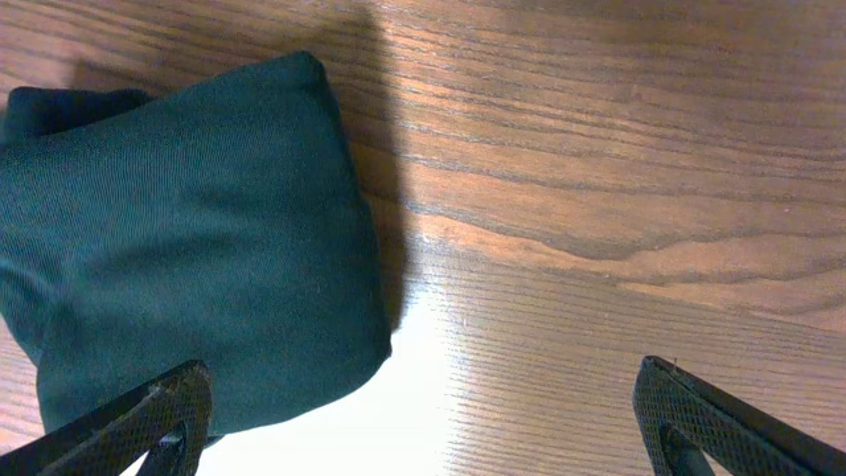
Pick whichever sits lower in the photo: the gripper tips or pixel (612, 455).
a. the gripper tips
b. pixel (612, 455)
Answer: b. pixel (612, 455)
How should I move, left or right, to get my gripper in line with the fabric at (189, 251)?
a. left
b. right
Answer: a. left
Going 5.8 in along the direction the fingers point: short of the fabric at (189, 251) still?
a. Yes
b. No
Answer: b. No
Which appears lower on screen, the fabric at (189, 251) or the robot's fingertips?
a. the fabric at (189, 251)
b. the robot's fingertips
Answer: b. the robot's fingertips
